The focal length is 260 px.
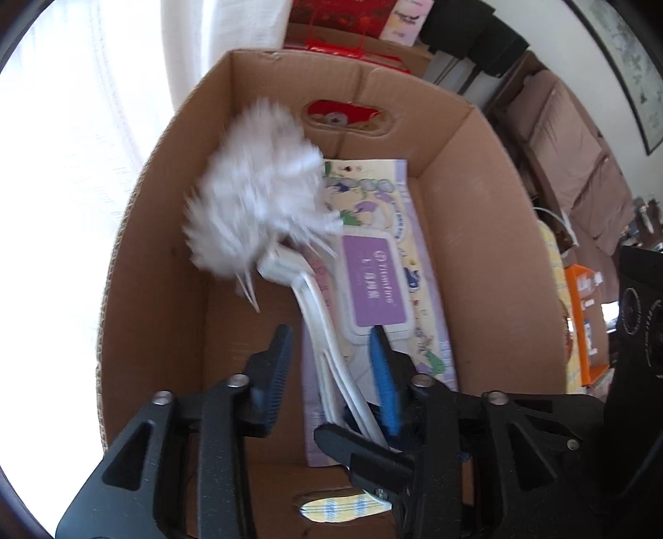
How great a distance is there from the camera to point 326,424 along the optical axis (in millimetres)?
88

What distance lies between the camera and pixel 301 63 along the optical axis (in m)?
0.17

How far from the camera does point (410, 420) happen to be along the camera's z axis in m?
0.07

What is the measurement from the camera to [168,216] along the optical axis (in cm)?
12.2

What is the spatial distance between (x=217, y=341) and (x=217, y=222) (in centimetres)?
10.4

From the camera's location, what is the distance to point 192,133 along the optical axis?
5.23 inches

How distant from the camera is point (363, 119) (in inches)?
9.42

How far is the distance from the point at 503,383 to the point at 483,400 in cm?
14.6

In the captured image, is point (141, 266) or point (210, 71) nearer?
point (141, 266)

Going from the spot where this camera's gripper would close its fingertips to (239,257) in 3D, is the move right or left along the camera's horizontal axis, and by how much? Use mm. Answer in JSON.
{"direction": "left", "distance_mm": 59}

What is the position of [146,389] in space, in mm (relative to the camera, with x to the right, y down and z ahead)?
(-90, 60, 91)

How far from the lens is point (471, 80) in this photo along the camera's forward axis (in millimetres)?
652

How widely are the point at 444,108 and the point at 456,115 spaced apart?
0.054 ft

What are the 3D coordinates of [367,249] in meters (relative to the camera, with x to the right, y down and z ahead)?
(0.035, -0.016, 0.229)

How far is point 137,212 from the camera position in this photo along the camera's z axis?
0.09 meters

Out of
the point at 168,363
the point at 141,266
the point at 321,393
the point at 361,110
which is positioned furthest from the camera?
the point at 361,110

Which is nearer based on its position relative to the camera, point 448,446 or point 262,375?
point 448,446

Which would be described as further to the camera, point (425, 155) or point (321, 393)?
point (425, 155)

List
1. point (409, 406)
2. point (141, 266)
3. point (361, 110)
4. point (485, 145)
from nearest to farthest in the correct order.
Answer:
point (409, 406), point (141, 266), point (485, 145), point (361, 110)

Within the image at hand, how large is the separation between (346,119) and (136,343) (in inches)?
10.45

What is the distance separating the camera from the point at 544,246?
139 millimetres

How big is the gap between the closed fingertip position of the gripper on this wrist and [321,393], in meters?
0.06

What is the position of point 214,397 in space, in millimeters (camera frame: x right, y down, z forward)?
(-36, 41, 66)

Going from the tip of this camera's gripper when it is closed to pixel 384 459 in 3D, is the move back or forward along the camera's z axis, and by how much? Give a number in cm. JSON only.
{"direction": "back", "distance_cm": 6.2}

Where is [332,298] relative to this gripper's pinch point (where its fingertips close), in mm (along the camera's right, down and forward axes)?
(3, -9, 74)

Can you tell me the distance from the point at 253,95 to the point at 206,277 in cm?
17.6

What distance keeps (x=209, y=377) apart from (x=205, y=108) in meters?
0.21
